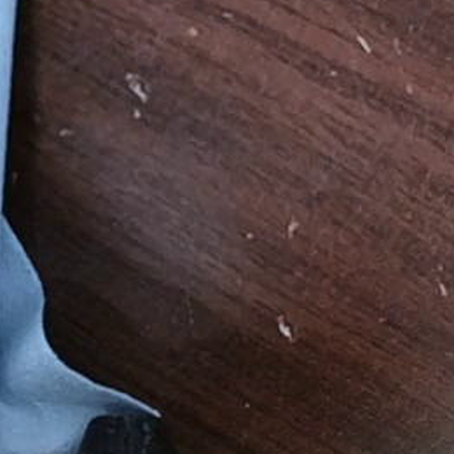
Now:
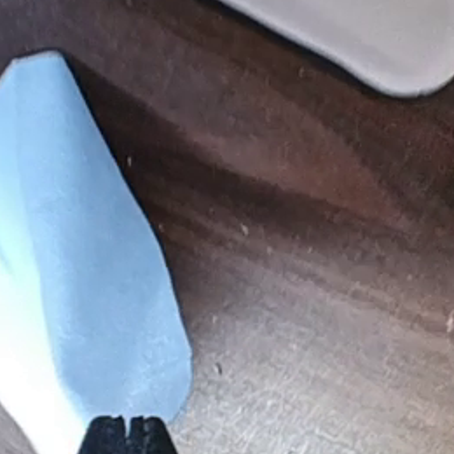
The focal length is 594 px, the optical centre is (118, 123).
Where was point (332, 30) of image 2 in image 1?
out of view
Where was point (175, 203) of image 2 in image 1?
out of view
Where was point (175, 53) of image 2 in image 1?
out of view
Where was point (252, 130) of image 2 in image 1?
out of view
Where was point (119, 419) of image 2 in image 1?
on the gripper
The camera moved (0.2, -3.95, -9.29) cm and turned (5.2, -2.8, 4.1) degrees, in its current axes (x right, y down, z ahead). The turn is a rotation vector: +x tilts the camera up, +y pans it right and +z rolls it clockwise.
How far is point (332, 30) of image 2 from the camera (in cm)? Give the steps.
Match in image 1: out of view, so can't triangulate
Estimated depth: about 15.4 cm
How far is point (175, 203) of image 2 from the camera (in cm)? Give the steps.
Match in image 1: out of view, so can't triangulate
Estimated depth: about 18.3 cm
